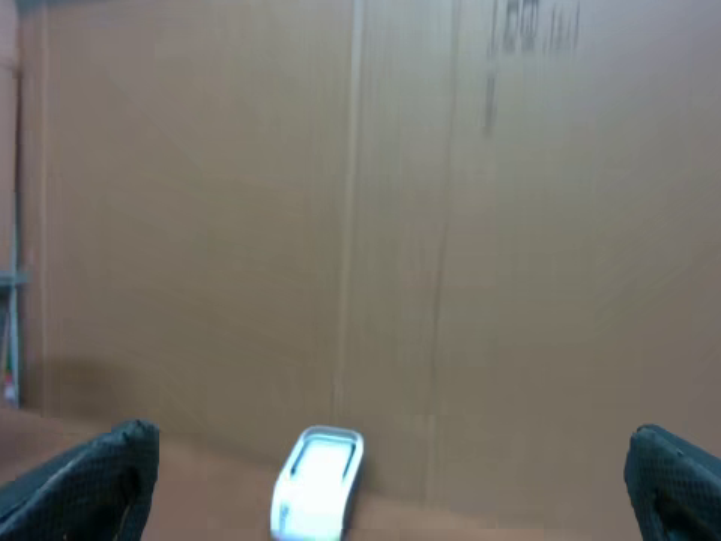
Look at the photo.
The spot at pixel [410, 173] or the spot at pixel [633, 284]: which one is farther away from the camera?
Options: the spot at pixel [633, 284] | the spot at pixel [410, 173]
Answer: the spot at pixel [410, 173]
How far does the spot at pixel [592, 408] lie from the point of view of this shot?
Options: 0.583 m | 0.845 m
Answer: 0.583 m
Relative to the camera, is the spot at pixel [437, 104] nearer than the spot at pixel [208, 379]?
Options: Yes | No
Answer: Yes
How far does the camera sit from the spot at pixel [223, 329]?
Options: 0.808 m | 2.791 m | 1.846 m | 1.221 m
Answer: 0.808 m
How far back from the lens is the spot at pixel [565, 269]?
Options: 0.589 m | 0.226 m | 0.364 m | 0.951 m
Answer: 0.589 m
